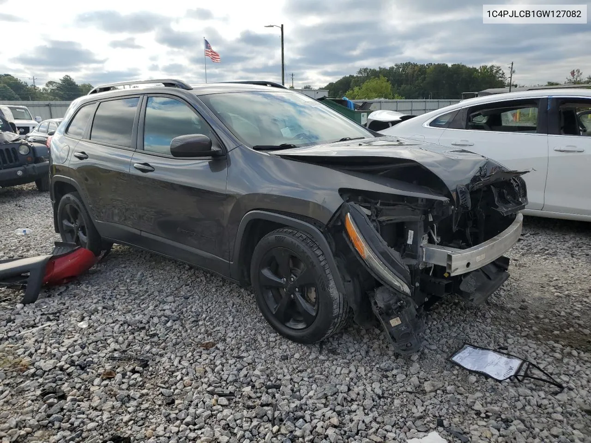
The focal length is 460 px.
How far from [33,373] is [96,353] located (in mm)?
389

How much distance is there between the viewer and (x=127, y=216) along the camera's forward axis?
4160mm

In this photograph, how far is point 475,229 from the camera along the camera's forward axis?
10.9 ft

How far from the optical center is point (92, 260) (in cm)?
460

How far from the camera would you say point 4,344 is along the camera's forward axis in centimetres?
331

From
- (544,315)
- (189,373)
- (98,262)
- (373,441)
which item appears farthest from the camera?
(98,262)

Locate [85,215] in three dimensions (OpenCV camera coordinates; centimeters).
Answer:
(-217, -6, 471)

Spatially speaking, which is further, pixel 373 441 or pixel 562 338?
pixel 562 338

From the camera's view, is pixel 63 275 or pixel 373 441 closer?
pixel 373 441

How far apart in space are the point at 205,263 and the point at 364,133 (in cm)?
183

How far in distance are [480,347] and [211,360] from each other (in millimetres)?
1819

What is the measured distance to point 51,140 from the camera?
5102 mm

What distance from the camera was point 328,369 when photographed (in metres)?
2.91

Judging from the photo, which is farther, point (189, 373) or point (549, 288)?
point (549, 288)

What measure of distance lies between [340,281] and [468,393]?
0.97 meters

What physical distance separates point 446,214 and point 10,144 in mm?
9270

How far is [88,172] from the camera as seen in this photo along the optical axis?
14.6 feet

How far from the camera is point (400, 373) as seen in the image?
2848mm

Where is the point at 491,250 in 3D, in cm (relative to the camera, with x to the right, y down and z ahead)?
(123, 18, 285)

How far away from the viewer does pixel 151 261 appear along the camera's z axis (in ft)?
16.4

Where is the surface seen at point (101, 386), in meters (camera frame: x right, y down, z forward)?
(-1.19, 1.02, 2.80)

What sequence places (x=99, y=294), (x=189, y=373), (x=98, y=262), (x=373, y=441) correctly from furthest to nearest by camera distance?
(x=98, y=262), (x=99, y=294), (x=189, y=373), (x=373, y=441)

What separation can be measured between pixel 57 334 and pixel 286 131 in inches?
91.9
